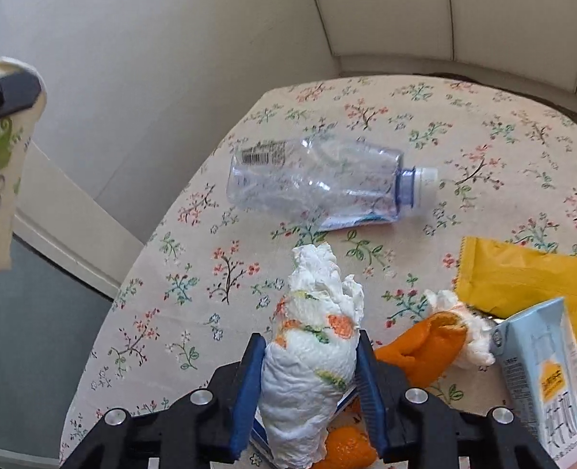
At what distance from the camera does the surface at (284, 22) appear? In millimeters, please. 636 mm, roughly.
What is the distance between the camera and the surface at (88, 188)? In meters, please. About 0.368 m.
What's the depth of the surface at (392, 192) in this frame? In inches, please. 8.4 in or so.
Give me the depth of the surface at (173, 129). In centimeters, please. About 47.9 cm.
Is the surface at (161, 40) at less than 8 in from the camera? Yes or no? no
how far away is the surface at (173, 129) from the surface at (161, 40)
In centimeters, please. Around 17.3 cm, point to point.
